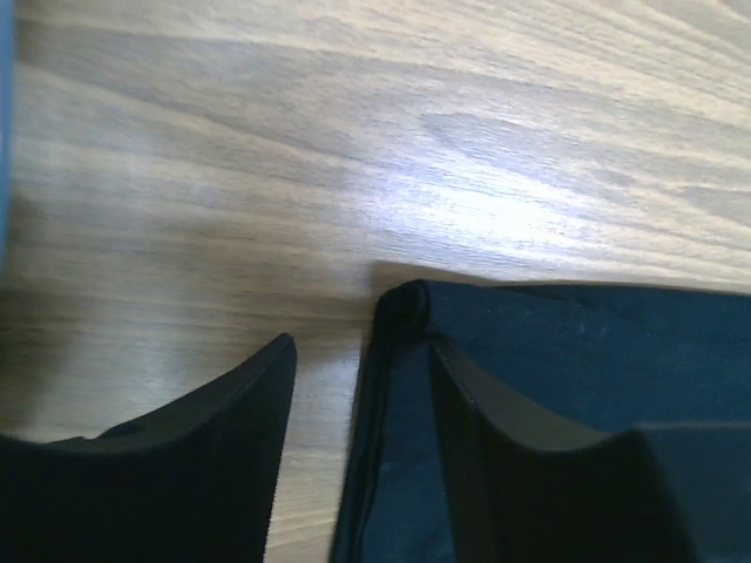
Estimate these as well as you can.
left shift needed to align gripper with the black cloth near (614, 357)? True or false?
False
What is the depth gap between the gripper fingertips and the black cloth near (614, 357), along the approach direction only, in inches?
0.7 in
